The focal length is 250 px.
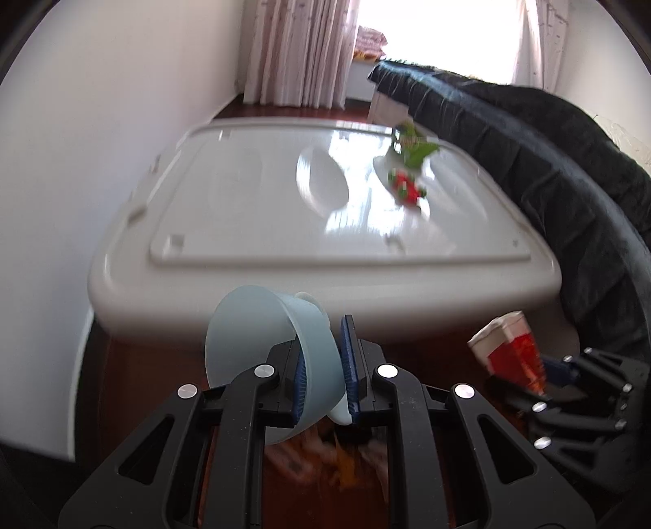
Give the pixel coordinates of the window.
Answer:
[443, 29]

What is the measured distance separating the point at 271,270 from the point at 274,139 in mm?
290

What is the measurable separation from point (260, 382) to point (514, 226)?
44.7 centimetres

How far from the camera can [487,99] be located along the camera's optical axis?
485 mm

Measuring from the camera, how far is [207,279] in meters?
0.196

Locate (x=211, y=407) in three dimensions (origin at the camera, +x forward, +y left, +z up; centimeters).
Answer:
(6.2, 3.6, -4.3)

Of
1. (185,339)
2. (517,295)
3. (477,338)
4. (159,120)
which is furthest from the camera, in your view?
(159,120)

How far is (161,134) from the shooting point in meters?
0.649

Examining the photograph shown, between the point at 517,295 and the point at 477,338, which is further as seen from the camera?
the point at 517,295

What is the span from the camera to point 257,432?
54 millimetres

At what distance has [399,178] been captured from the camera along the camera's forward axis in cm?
33.7

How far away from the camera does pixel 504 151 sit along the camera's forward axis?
0.404 meters

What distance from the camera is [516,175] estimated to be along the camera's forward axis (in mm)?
389

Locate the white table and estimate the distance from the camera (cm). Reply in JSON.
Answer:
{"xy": [252, 195], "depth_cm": 28.0}

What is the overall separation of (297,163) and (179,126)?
32.12 inches

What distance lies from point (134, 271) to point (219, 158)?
22.3cm

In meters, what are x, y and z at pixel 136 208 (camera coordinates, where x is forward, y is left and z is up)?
(0.232, 0.230, 0.068)

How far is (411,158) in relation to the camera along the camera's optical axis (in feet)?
1.274

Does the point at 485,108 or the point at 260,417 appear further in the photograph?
the point at 485,108
